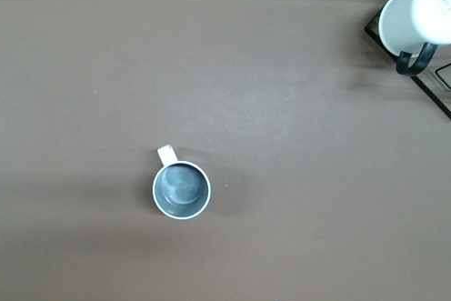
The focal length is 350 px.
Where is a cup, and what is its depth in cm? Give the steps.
Pixel: (182, 191)
Edges: (153, 179), (210, 187)
Size in the image = √((210 - 153)² + (187 - 179)²) = 58 px
Physical size ≈ 8.9 cm
Depth = focal length × physical size / size in the image = 350 × 8.9 / 58 = 53.7 cm
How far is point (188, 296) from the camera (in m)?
0.614
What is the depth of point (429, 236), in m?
0.606
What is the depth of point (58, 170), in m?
0.584
